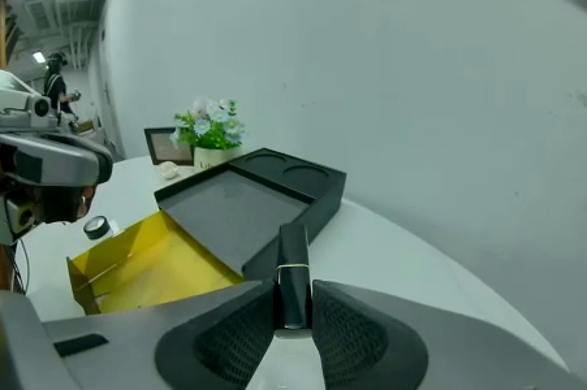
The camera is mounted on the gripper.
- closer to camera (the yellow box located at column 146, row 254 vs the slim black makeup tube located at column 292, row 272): The slim black makeup tube
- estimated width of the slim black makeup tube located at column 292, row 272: 0.02m
